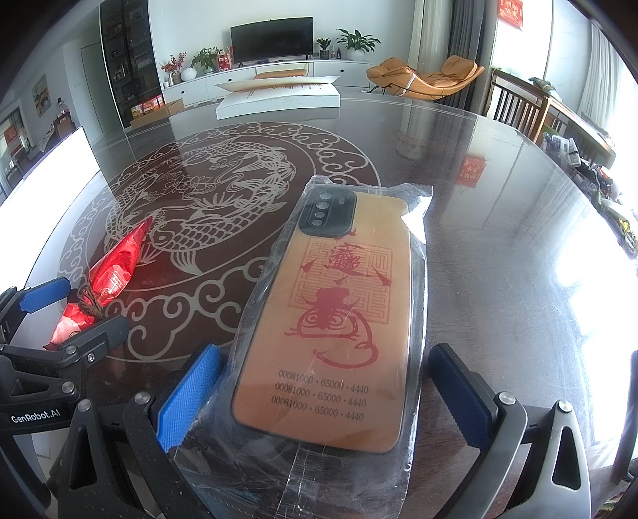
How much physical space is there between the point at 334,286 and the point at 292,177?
0.426 feet

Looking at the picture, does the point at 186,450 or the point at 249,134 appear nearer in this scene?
the point at 186,450

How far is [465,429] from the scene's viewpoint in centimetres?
6.7

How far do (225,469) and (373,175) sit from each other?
0.765ft

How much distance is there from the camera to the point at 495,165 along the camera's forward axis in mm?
247

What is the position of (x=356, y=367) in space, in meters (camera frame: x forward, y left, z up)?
(0.093, -0.013, -0.037)

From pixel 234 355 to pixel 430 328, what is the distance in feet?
0.331

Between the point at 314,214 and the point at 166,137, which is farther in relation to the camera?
the point at 166,137

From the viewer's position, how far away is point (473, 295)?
5.28 inches

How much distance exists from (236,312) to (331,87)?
428 millimetres

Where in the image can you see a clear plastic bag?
[335,315]

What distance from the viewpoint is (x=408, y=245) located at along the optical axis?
0.439 feet

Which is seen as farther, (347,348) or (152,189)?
(152,189)

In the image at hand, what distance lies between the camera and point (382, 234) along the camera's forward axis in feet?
0.452

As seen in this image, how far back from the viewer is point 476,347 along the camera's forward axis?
0.375 ft

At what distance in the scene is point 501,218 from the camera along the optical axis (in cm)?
18.0

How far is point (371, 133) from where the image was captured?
0.266 m

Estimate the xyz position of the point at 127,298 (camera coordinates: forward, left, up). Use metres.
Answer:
(0.131, 0.136, -0.017)
